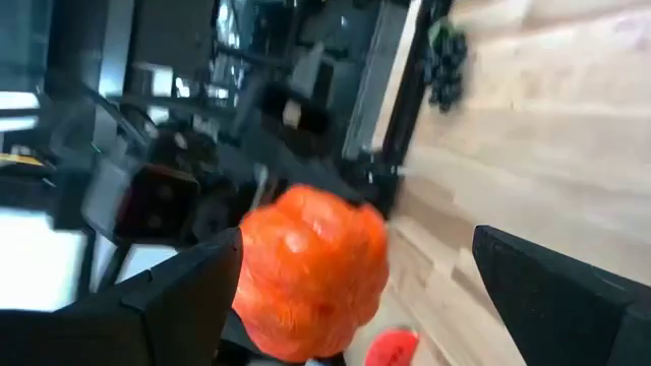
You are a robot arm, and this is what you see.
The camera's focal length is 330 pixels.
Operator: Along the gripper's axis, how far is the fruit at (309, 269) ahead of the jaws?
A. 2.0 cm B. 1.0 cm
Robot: A
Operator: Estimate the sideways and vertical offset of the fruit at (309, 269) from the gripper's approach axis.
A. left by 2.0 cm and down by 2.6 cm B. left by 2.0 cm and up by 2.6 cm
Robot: A
